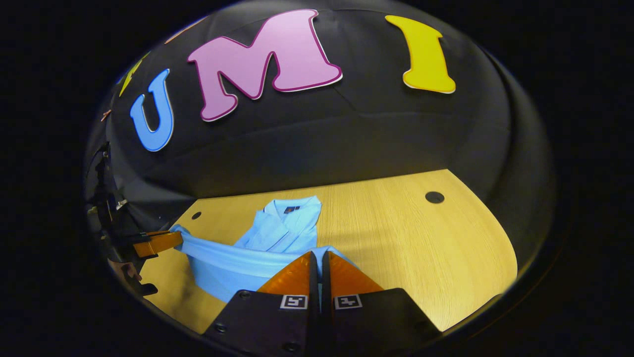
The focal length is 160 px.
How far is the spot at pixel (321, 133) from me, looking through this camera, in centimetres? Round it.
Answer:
Roughly 36 centimetres from the viewpoint.
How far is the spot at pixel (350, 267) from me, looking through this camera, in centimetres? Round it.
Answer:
I'd say 10 centimetres.
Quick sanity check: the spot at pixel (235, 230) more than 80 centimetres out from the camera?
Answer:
no
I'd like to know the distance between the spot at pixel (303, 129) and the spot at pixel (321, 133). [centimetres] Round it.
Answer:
Approximately 4 centimetres.
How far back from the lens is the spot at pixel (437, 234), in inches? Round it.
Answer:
Somewhere near 8 inches.
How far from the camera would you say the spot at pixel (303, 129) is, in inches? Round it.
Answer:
The depth is 14 inches.
